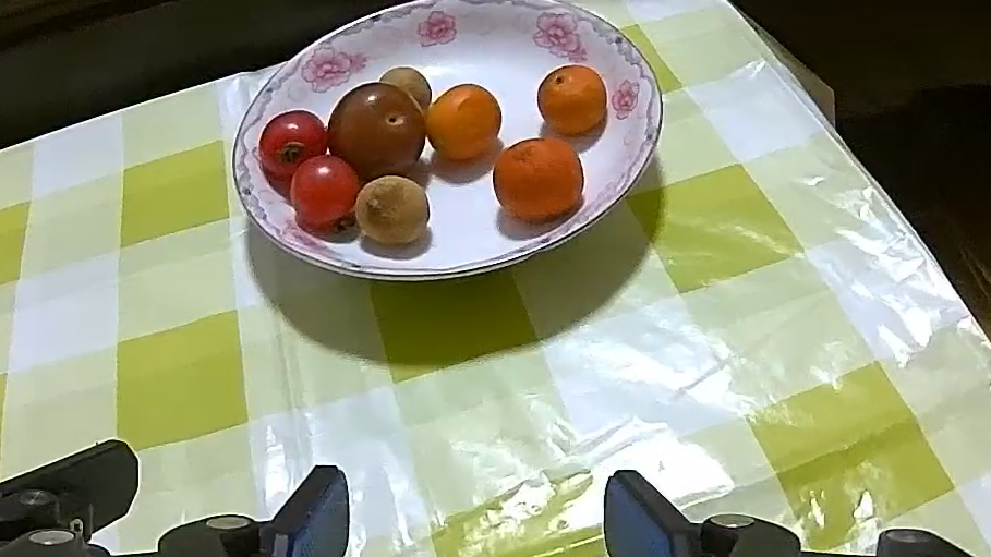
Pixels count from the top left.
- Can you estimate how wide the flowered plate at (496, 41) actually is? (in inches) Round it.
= 7
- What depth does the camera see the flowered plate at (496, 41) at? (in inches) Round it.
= 16
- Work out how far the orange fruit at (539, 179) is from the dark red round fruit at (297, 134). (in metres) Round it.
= 0.11
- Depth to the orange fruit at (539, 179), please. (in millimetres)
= 309
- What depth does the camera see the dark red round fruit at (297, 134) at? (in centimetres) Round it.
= 34
